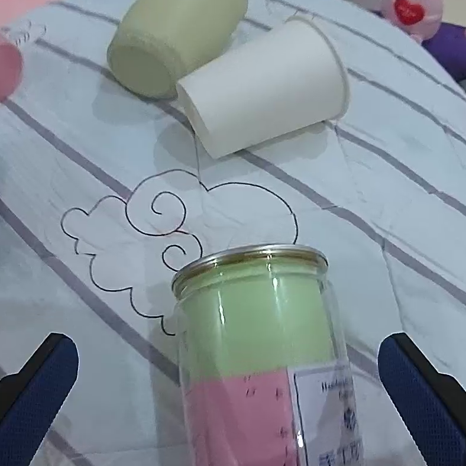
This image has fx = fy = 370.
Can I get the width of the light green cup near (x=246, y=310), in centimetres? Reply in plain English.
Somewhere near 5.9 centimetres.
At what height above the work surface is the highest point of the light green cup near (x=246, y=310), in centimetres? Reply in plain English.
Its top is 6.2 centimetres up.
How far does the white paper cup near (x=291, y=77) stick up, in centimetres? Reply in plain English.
It stands 6.6 centimetres high.
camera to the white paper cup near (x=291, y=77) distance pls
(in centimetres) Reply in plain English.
18.6 centimetres.
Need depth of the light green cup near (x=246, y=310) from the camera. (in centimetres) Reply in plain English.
Looks like 12.0 centimetres.
